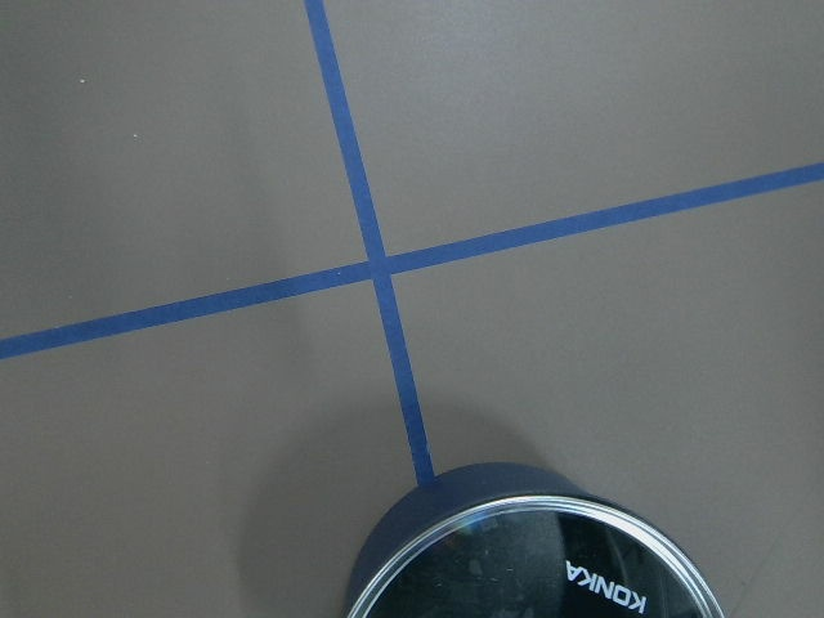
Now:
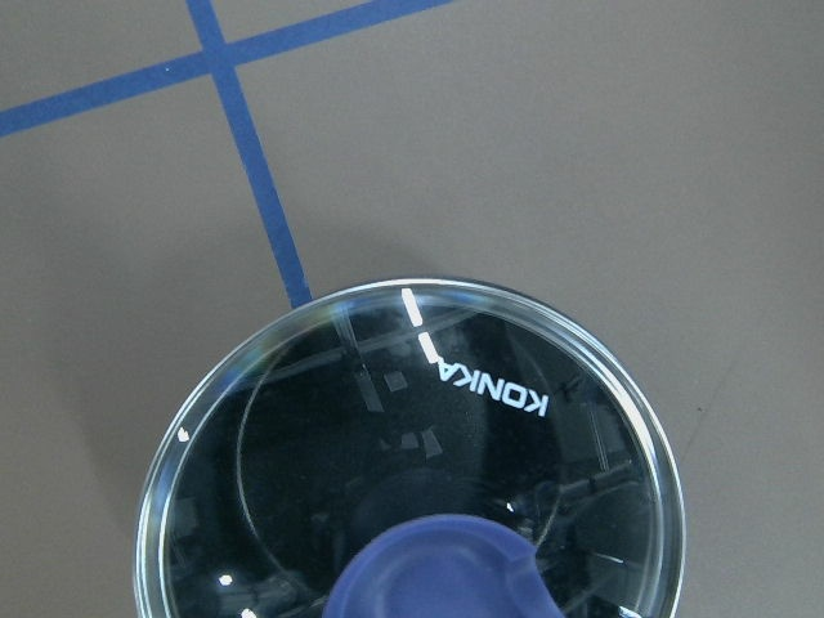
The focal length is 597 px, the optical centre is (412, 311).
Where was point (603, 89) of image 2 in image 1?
[678, 312]
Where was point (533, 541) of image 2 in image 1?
out of view
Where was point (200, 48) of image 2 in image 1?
[366, 259]
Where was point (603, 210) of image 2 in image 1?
[673, 409]
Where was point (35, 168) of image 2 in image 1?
[228, 341]
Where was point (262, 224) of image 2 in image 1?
[398, 399]
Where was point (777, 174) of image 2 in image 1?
[817, 390]
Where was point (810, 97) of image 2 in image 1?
out of view
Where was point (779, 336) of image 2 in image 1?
[814, 526]
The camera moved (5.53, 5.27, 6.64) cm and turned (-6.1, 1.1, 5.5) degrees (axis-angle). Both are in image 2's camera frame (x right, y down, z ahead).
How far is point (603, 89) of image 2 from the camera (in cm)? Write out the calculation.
Same point in image 1: (678, 312)
Lens distortion: small
Without the rotation = (678, 312) rotated by (6.1, -1.1, -5.5) degrees = (662, 224)
Parallax in y = 224 − 89 = 135 px
Pixels from centre = 224 − 311 = -87 px
Depth = (focal length × move down − pixels from centre × move ahead) ÷ parallax = (597 × 5.27 − (-87) × 6.64) ÷ 135 = (3146.19 − (-577.68)) ÷ 135 = 3723.87 ÷ 135 = 27.6 cm
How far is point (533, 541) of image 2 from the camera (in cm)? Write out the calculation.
Same point in image 1: out of view, so can't triangulate
Depth by eye ≈ 23.2 cm
